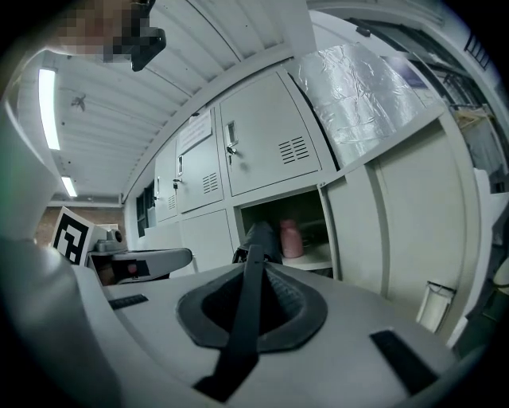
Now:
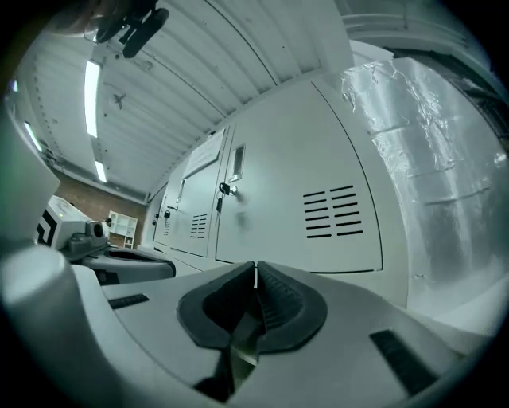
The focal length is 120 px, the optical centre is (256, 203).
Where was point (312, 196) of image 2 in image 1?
[283, 144]
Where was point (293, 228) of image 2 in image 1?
[276, 162]
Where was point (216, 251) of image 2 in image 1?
[231, 191]
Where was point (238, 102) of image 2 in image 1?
[203, 81]
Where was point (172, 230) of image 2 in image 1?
[183, 197]
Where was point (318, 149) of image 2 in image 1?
[283, 120]
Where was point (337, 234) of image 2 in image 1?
[297, 159]
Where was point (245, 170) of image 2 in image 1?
[239, 137]
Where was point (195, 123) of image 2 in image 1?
[160, 107]
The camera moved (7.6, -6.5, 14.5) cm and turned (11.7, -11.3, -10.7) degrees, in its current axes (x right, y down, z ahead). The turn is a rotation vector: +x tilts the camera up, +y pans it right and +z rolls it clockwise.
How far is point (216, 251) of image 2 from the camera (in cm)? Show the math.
In image 1: (231, 191)
Lens distortion: small
Without the rotation = (231, 191) rotated by (-11.7, 11.3, 10.7) degrees = (255, 213)
Shift in x = 255 − 216 = 39 px
Pixels from centre = 255 − 256 = -1 px
Depth = (focal length × move right − pixels from centre × move ahead) ÷ shift = (120 × 7.6 − (-1) × 14.5) ÷ 39 = (912 − (-14.5)) ÷ 39 = 926.5 ÷ 39 = 23.8 cm
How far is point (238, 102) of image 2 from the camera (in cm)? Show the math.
In image 1: (203, 81)
Lens distortion: too large to triangulate
Depth by eye ≈ 113.1 cm
